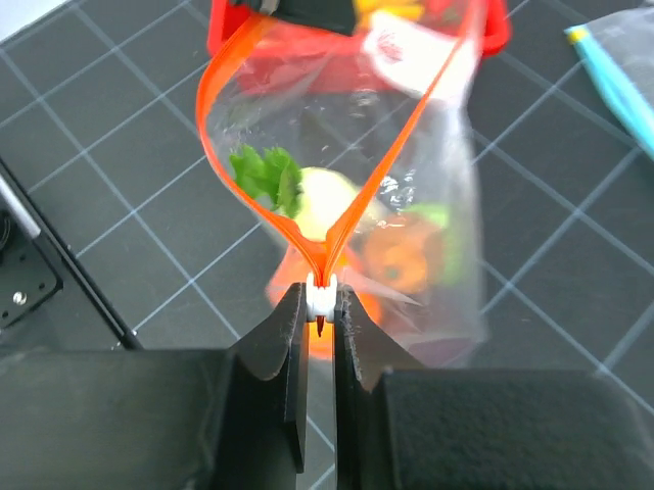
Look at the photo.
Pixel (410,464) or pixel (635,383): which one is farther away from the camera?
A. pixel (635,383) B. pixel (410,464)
A
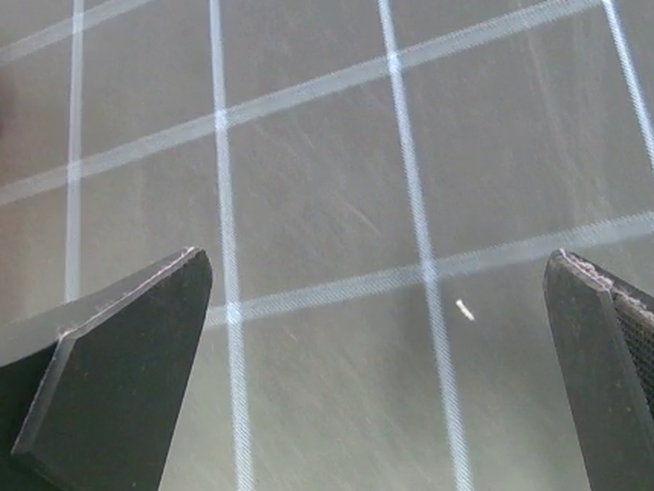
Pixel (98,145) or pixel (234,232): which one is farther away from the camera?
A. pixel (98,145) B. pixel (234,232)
A
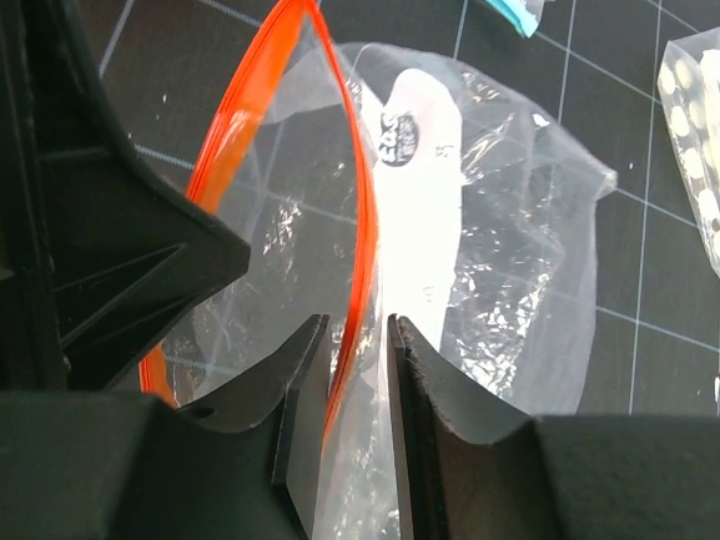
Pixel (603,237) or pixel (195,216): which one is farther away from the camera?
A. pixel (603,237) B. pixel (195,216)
A
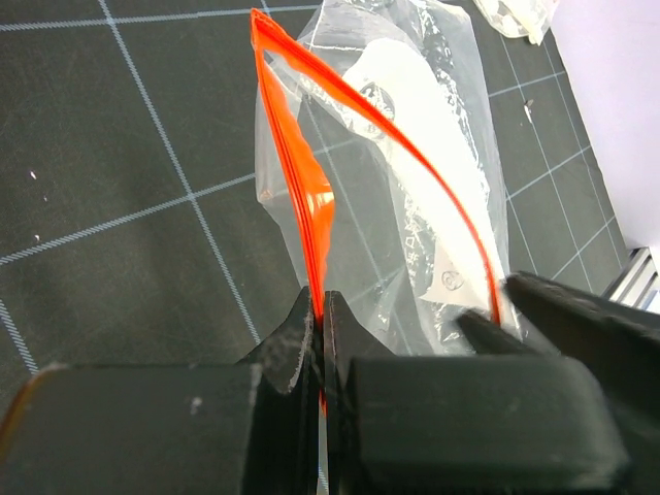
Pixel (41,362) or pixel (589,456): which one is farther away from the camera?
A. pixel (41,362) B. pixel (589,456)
A
